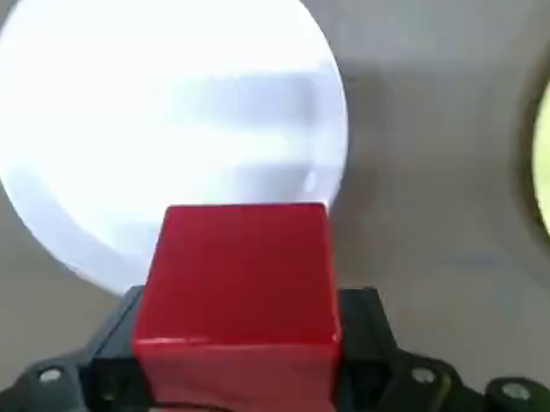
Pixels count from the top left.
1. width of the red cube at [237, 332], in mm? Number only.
46
